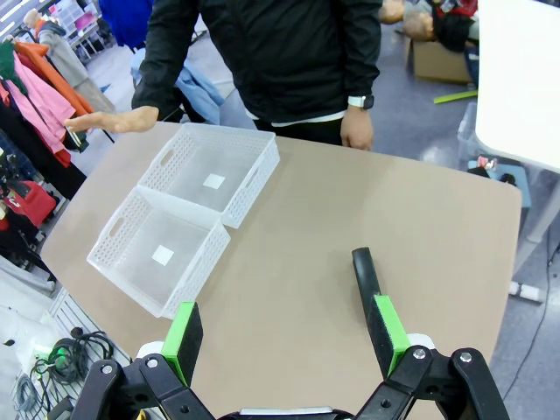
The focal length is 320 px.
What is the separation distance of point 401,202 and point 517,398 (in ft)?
3.706

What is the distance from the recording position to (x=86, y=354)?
73.4cm

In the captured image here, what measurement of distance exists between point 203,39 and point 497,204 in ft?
13.907

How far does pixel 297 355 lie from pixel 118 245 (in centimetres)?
49.3

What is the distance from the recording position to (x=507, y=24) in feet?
2.558

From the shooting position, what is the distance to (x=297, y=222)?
1.968 ft

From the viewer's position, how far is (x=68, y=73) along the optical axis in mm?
2061

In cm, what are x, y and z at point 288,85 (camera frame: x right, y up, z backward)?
(1.8, 30.4, -69.3)

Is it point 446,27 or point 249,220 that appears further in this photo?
point 446,27

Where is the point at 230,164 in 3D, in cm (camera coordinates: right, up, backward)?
(-11.9, 12.2, -74.1)

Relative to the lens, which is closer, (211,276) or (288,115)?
(211,276)

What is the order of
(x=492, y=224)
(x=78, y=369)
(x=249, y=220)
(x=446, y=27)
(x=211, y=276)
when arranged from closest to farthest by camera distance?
1. (x=492, y=224)
2. (x=211, y=276)
3. (x=249, y=220)
4. (x=78, y=369)
5. (x=446, y=27)

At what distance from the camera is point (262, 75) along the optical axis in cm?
68.5

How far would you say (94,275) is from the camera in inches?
27.60

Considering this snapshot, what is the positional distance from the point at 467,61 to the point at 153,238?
2.117 meters

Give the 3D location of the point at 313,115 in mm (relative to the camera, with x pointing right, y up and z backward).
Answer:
(84, 256, -777)

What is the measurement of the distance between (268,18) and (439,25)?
1.675m

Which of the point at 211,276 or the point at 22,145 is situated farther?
the point at 22,145

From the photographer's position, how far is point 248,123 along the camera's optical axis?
7.601 ft

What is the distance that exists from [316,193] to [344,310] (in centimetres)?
24.0

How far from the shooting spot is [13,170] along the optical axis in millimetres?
552

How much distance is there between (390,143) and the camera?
5.925 feet

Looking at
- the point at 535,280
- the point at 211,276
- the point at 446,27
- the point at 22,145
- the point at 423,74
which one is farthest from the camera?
the point at 423,74
